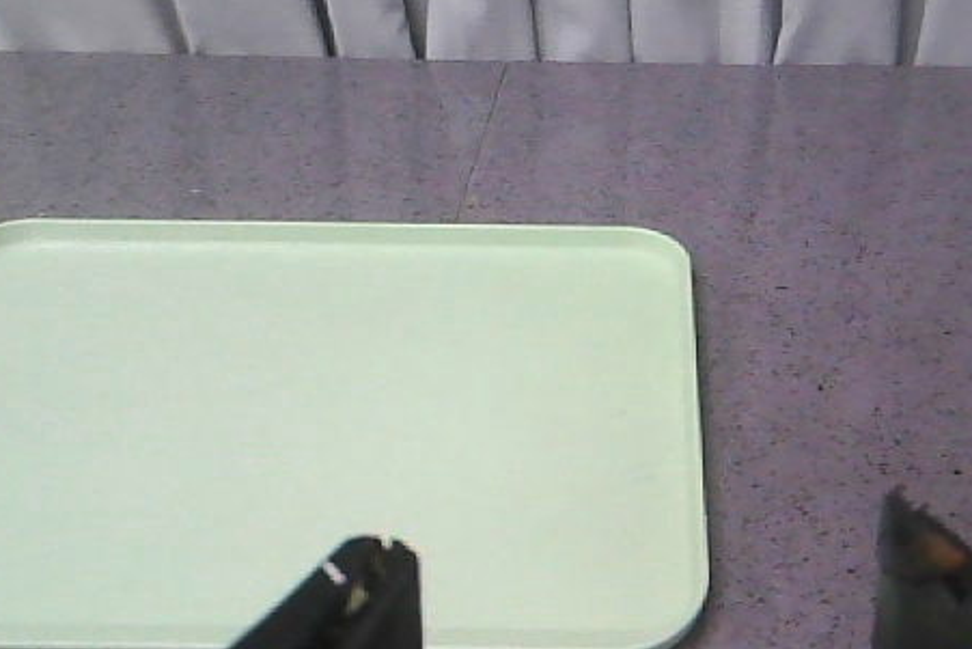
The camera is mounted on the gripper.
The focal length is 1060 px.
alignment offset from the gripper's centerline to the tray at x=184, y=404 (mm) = left: 193, then down: 126
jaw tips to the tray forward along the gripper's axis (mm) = 316
